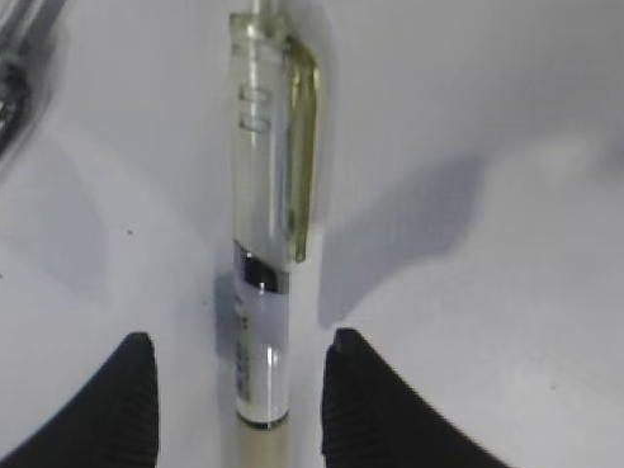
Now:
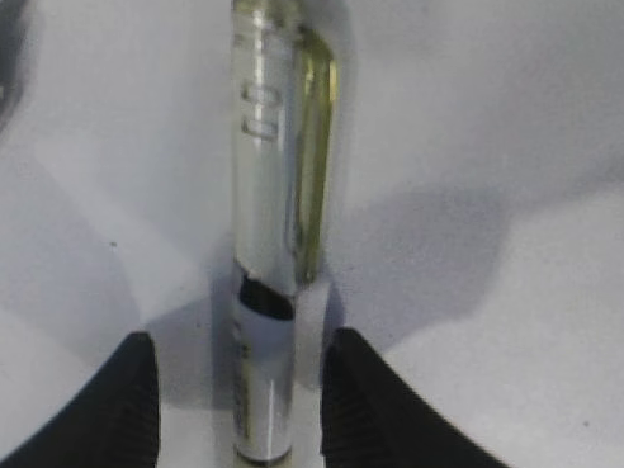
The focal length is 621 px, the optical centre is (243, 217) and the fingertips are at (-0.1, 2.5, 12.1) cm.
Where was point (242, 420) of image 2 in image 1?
[244, 386]
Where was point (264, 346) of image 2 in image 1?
[262, 318]
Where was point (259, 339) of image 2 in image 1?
[258, 311]
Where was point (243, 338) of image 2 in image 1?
[244, 311]
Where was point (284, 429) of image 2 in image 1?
[282, 393]
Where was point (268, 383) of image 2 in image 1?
[266, 351]
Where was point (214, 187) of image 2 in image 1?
[217, 178]
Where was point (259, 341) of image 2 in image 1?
[258, 313]
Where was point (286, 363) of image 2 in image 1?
[282, 332]
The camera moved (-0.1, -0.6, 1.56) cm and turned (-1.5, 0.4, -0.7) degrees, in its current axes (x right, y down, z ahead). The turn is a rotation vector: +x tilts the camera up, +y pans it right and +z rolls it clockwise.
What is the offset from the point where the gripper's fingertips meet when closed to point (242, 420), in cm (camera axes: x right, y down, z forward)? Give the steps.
Match in image 1: (244, 386)
Lens distortion: small
With the camera's turn undone = (244, 386) rotated by (1.5, -0.4, 0.7) degrees = (238, 369)
Disparity in y = 369 - 420 = -51 px
Pixels from centre = 369 - 217 = 152 px
Depth = (focal length · move down - pixels from centre · move ahead) / disparity = (621 · (-0.6) - 152 · 1.56) / (-51) = (-372.6 - 237.12) / (-51) = -609.72 / (-51) = 12.0 cm
Right of the camera = (x - centre x) · depth / focal length = (242 - 243) · 12.0 / 621 = 0.0 cm
Down from the camera = (y - centre y) · depth / focal length = (420 - 217) · 12.0 / 621 = 3.9 cm
From the fingertips = (right, down, depth) - fingertips = (0.0, 3.9, 12.0) - (-0.1, 2.5, 12.1) = (0.1, 1.4, -0.1) cm
Between the fingers? maybe
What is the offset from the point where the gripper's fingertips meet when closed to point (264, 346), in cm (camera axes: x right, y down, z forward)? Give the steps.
Match in image 1: (262, 318)
Lens distortion: small
With the camera's turn undone = (262, 318) rotated by (1.5, -0.4, 0.7) degrees = (256, 302)
Disparity in y = 302 - 346 = -44 px
Pixels from centre = 302 - 217 = 85 px
Depth = (focal length · move down - pixels from centre · move ahead) / disparity = (621 · (-0.6) - 85 · 1.56) / (-44) = (-372.6 - 132.6) / (-44) = -505.2 / (-44) = 11.5 cm
Right of the camera = (x - centre x) · depth / focal length = (264 - 243) · 11.5 / 621 = 0.4 cm
Down from the camera = (y - centre y) · depth / focal length = (346 - 217) · 11.5 / 621 = 2.4 cm
From the fingertips = (right, down, depth) - fingertips = (0.4, 2.4, 11.5) - (-0.1, 2.5, 12.1) = (0.5, -0.1, -0.6) cm
Between the fingers? yes
